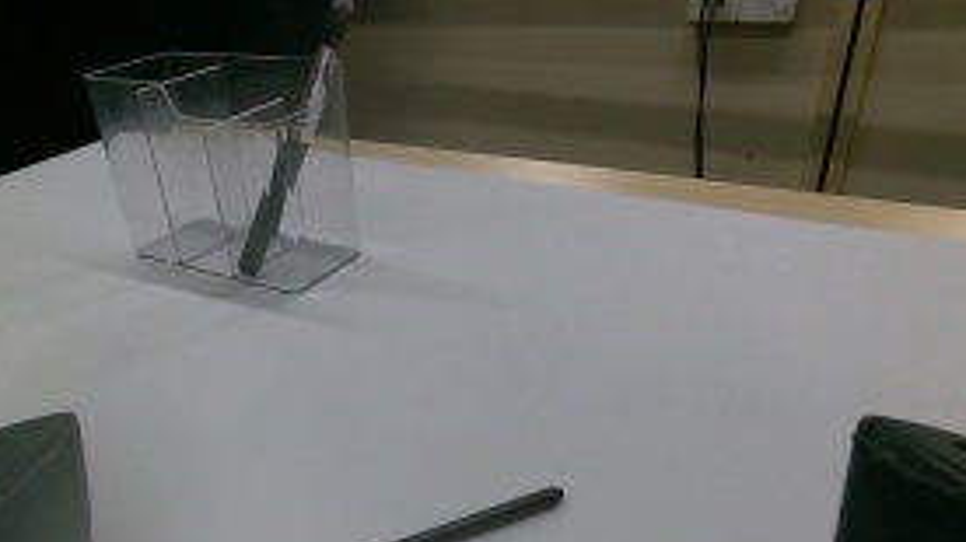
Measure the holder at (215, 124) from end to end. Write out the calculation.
Real size: about 12.4 cm
Endpoints: (211, 52), (234, 278)
Size in the image = sqrt((234 - 211)^2 + (278 - 52)^2) = 227 px
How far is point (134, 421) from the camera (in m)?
0.299
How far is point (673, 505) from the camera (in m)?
0.233
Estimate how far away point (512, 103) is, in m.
1.581
